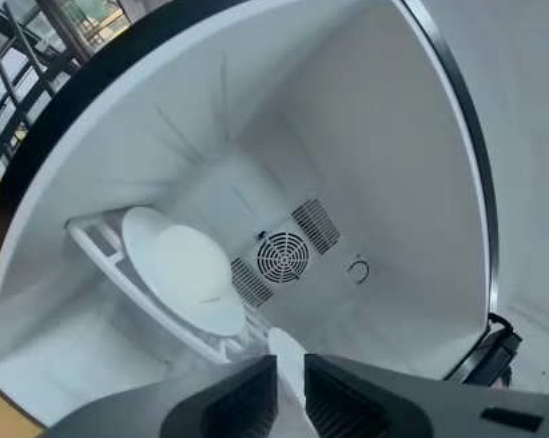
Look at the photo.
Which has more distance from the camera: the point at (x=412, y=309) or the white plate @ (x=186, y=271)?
point at (x=412, y=309)
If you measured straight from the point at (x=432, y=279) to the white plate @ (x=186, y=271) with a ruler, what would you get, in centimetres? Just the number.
28.2
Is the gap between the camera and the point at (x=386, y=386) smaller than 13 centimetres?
yes
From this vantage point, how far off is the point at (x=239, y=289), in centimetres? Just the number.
29.9
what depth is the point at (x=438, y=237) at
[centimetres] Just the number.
16.8
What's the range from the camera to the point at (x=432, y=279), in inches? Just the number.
8.2
